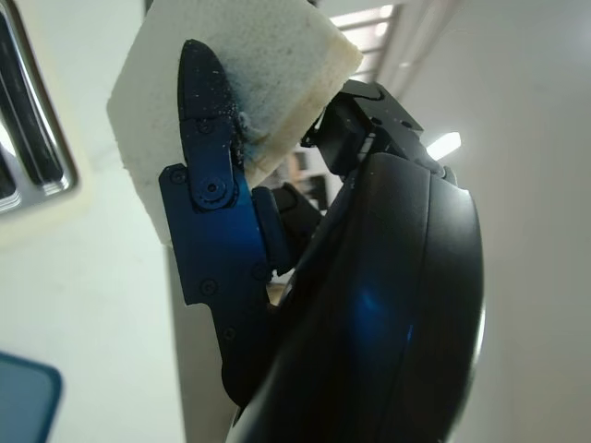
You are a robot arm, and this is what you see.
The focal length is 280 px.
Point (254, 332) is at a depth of 69 millimetres.
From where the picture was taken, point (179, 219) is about 75 millimetres away.
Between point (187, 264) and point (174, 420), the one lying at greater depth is point (174, 420).
